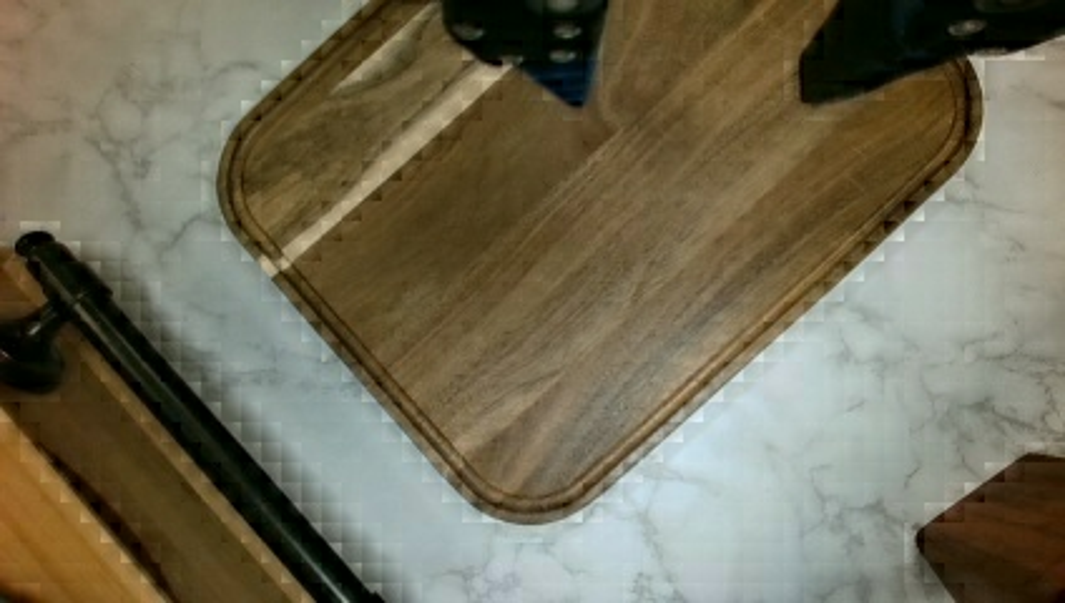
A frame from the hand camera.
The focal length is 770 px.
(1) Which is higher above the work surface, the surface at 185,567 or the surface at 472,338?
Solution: The surface at 185,567 is higher.
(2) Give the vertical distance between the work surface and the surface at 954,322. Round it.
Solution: It's 0 in up.
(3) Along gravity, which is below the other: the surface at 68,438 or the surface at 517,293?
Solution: It's the surface at 517,293.
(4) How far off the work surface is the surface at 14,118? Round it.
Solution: It's 0 in up.
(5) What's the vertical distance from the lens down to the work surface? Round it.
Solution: The camera is at 18 in.
